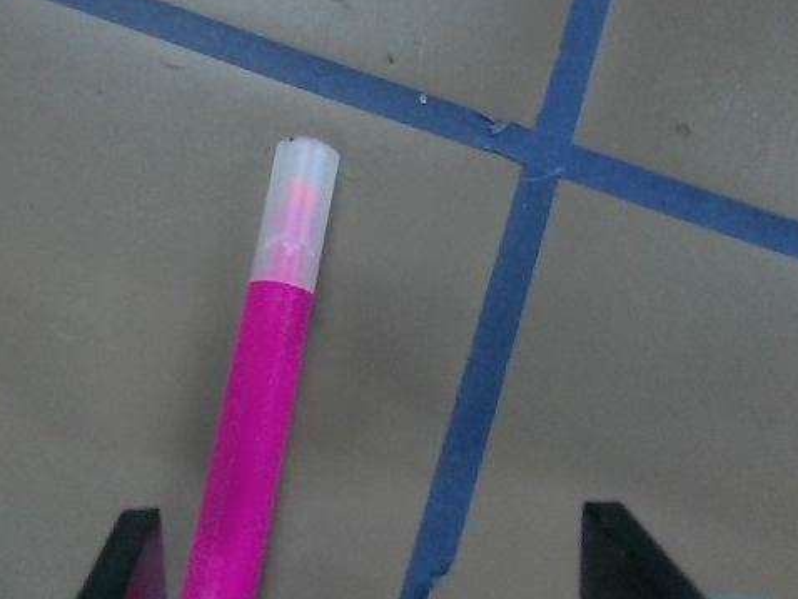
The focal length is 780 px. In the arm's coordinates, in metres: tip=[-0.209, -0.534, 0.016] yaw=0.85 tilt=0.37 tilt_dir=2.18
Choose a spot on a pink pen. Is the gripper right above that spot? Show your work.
Pink pen: at (219, 591)
Where the gripper would land: (355, 525)
Offset right in the picture ≈ -0.031 m
Offset up in the picture ≈ -0.012 m
Picture right, in the arm's axes = (cos(yaw), sin(yaw)) = (cos(0.85), sin(0.85)) = (0.660, 0.751)
Picture up, in the arm's axes = (-sin(yaw), cos(yaw)) = (-0.751, 0.660)
Move = offset right * picture right + offset up * picture up = -0.031 * (0.660, 0.751) + (-0.012) * (-0.751, 0.660) = (-0.011, -0.031) m
New position = tip + move = (-0.209, -0.534) + (-0.011, -0.031) = (-0.220, -0.565) m
Length of the move = sqrt((-0.011)^2 + (-0.031)^2) = 0.033 m
Lined up (within 0.02 m)? 0.033 >= 0.02, so no
